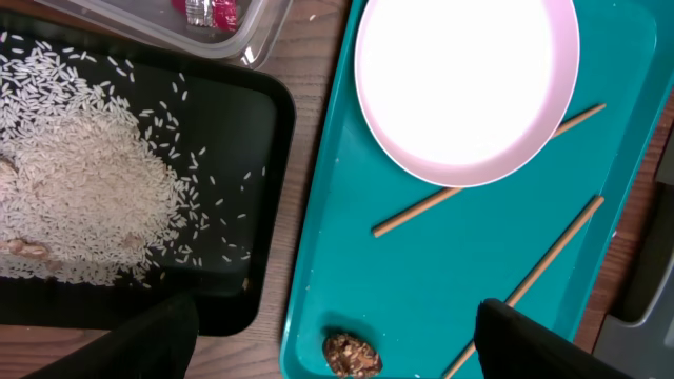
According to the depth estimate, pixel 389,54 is 10.2in from the camera.
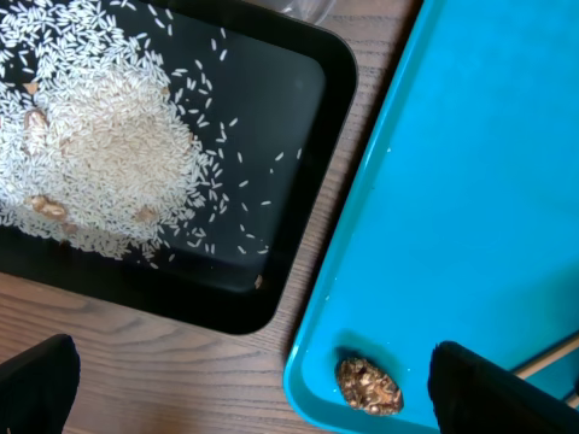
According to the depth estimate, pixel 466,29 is 9.5in from the camera.
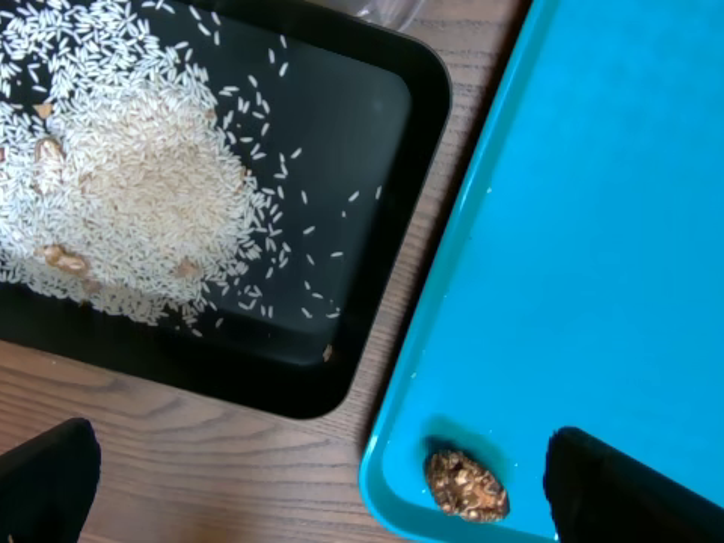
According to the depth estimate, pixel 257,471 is 12.0in from the camera.
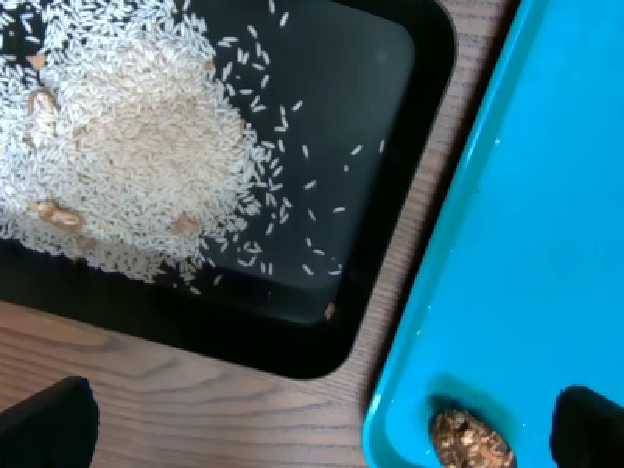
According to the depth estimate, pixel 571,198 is 10.1in from the camera.
